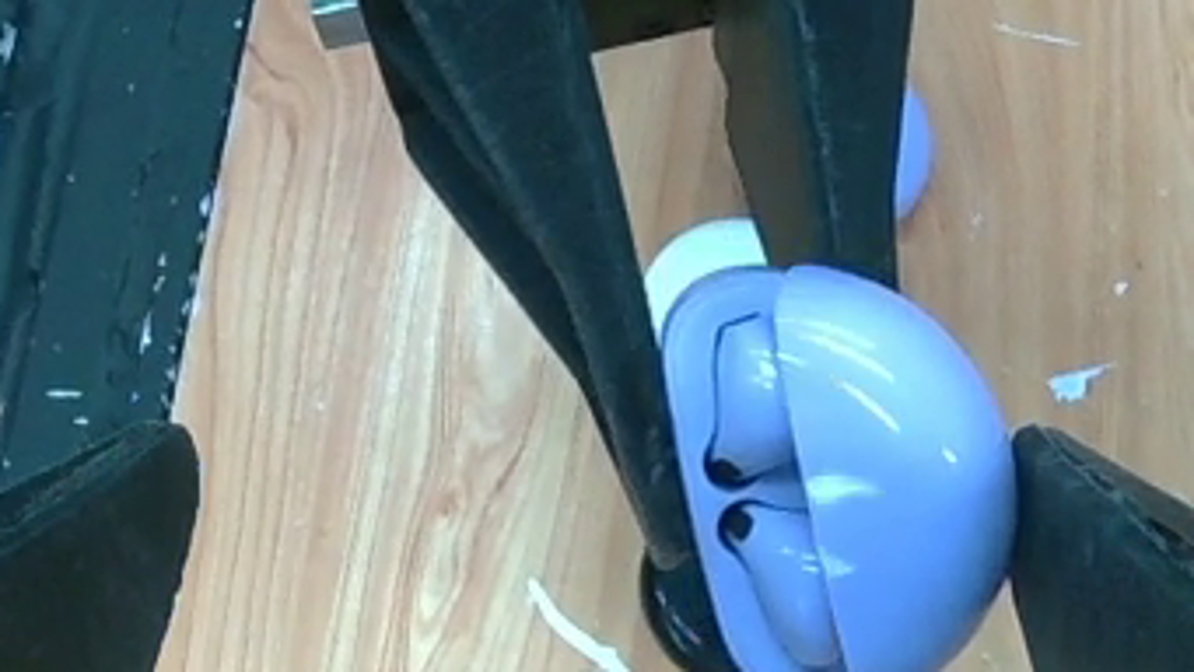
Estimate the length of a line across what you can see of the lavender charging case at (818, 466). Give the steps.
Actual size ≈ 3.6 cm
Opposite edges: (686, 493), (1005, 429)
Size in pixels = sqrt((1005 - 686)^2 + (493 - 429)^2) = 325 px
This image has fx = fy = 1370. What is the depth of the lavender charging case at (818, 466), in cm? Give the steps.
Depth = focal length * actual size / size in pixels = 1370 * 3.6 / 325 = 15.2 cm
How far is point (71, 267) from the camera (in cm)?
35.4
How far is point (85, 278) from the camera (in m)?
0.354
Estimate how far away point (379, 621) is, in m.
0.332
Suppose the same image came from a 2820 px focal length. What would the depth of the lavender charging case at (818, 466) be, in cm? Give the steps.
Depth = focal length * actual size / size in pixels = 2820 * 3.6 / 325 = 31.2 cm
